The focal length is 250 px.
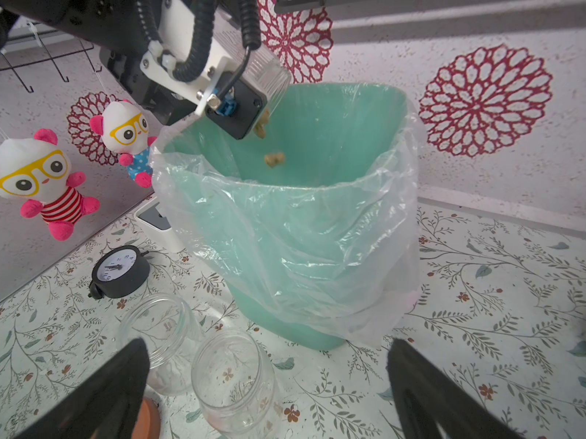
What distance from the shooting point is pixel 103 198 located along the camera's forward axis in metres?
0.60

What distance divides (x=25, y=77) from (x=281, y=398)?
0.70 meters

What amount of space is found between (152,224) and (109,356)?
221 mm

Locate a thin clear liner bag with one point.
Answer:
(358,266)

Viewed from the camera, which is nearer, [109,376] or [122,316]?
[109,376]

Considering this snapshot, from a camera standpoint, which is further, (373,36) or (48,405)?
(373,36)

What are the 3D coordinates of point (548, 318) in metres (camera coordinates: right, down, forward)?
(0.327, 0.119, 0.355)

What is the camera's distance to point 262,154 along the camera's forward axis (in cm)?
36.2

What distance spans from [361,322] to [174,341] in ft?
0.64

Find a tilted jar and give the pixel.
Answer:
(268,77)

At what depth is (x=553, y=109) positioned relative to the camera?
41.1 centimetres

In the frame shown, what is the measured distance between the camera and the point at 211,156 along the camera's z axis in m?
0.28

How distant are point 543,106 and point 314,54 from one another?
1.264ft

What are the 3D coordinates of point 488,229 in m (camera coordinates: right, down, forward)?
(0.341, 0.016, 0.471)

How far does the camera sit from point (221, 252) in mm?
199

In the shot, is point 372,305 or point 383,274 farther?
point 372,305

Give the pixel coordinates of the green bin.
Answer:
[300,327]

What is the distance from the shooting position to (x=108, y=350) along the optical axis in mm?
355

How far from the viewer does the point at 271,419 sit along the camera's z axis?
28.8 cm

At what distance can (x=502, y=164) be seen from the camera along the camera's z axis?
48.1 centimetres
